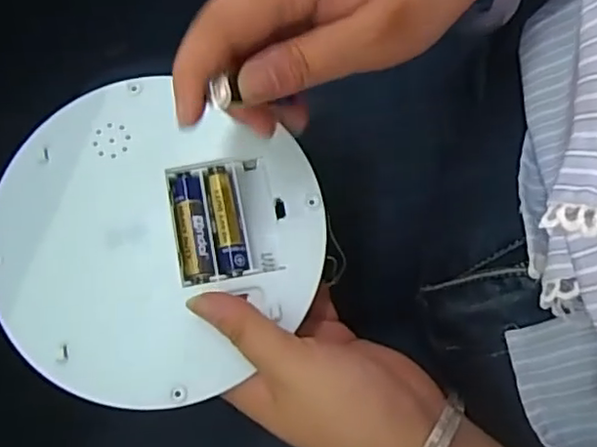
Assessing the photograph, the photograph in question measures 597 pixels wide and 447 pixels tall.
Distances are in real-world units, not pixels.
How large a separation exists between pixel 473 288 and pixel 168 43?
0.910m

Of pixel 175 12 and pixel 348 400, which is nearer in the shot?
pixel 348 400

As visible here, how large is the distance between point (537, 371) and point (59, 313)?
209 mm

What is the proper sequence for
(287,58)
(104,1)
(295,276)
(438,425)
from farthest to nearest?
(104,1) > (295,276) > (438,425) > (287,58)

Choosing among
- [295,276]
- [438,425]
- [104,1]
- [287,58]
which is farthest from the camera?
[104,1]

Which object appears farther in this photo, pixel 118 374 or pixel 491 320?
pixel 491 320

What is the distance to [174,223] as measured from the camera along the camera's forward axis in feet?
0.929

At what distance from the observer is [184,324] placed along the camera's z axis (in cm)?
26.9

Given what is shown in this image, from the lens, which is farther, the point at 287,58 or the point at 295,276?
the point at 295,276

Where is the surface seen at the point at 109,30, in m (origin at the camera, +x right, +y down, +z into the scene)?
(-0.323, -0.331, 1.045)

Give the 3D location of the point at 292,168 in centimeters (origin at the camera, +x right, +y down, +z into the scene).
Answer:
(-0.3, -2.6, 29.1)

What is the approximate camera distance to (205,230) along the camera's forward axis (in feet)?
0.932

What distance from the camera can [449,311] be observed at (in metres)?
0.309

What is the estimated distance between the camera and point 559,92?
0.933 feet

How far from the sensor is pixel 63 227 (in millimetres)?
276

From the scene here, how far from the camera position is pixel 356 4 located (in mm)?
223

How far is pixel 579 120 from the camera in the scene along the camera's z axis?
18.6 cm

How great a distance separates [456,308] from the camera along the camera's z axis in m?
0.304

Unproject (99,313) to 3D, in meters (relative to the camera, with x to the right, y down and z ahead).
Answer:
(-0.087, 0.040, 0.267)

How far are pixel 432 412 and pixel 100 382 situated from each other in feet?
0.455

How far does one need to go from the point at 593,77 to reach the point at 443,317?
162mm

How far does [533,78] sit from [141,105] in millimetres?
186

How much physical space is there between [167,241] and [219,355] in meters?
0.057
